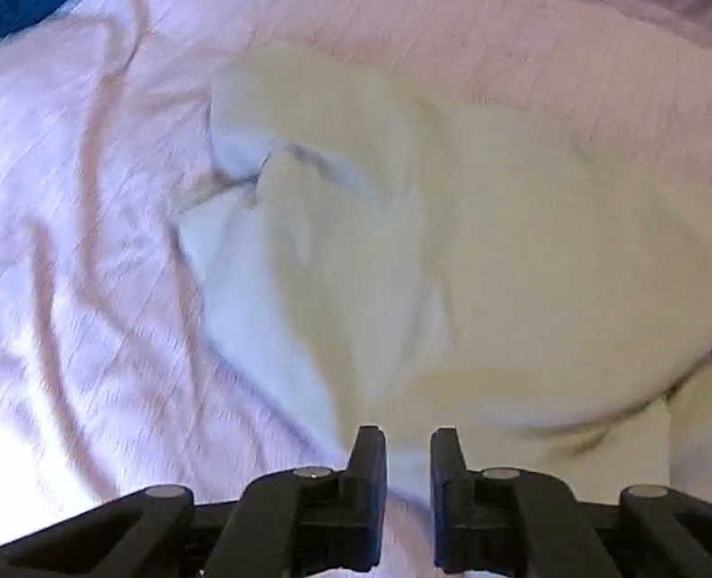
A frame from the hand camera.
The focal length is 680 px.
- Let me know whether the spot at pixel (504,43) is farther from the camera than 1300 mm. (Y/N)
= N
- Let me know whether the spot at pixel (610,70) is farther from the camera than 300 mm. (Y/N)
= Y
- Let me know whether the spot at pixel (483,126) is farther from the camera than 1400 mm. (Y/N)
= N
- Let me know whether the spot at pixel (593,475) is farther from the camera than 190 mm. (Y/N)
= Y
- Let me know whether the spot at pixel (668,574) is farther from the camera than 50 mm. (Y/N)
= Y
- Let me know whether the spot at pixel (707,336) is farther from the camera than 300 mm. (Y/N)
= Y
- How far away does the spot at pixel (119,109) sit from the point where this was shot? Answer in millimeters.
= 559
